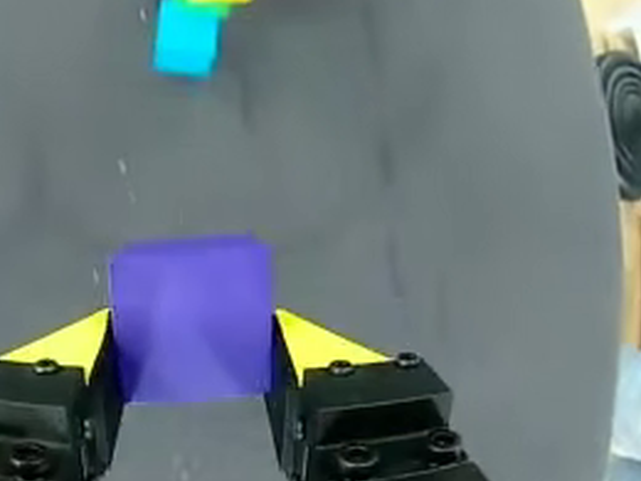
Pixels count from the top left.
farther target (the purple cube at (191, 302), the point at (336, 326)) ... the point at (336, 326)
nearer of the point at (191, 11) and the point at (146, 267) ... the point at (146, 267)
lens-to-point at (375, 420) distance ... 8.5 cm
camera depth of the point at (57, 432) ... 7.2 cm
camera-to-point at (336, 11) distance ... 29.9 cm
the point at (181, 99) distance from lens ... 26.8 cm
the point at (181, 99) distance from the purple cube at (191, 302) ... 19.1 cm
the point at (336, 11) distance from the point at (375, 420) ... 27.4 cm
